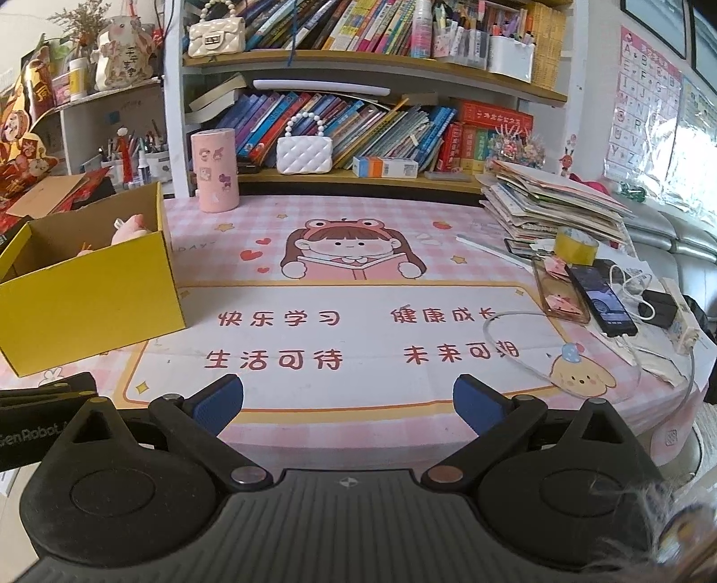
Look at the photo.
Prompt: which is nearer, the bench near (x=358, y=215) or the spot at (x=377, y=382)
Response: spot at (x=377, y=382)

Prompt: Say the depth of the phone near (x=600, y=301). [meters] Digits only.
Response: 0.40

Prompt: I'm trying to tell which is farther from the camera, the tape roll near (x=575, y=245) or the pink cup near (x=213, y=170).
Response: pink cup

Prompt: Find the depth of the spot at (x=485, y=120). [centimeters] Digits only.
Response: 72

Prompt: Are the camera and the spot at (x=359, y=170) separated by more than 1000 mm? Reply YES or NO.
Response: NO

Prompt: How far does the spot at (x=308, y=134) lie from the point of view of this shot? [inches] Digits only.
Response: 28

